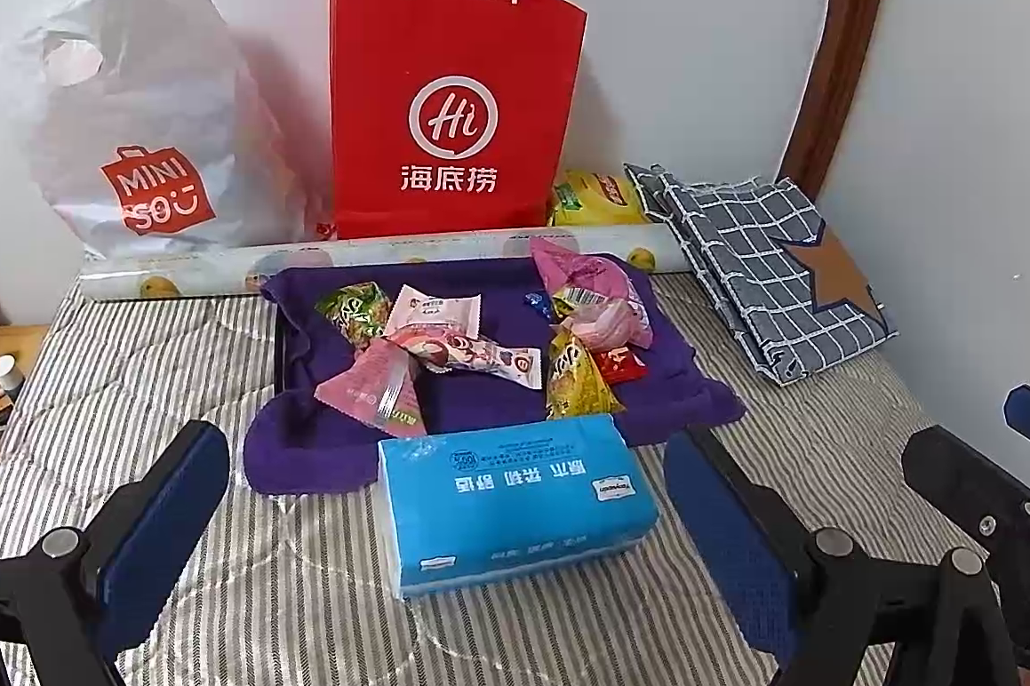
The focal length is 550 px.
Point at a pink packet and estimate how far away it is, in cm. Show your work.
Position in the image: (374, 392)
Edges: (364, 423), (401, 348)
Size in the image = sqrt((401 - 364)^2 + (423 - 348)^2) = 84 px
Physical size: about 5.8 cm
Distance from the camera = focal length * physical size / size in the image = 550 * 5.8 / 84 = 38.0 cm
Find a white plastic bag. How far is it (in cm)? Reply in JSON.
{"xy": [147, 131], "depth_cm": 39.6}
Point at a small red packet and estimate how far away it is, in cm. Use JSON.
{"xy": [616, 363], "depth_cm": 43.2}
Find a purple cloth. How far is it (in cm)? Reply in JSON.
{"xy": [300, 448], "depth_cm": 33.6}
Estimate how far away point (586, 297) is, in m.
0.443
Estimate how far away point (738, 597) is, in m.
0.070
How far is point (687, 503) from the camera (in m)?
0.096
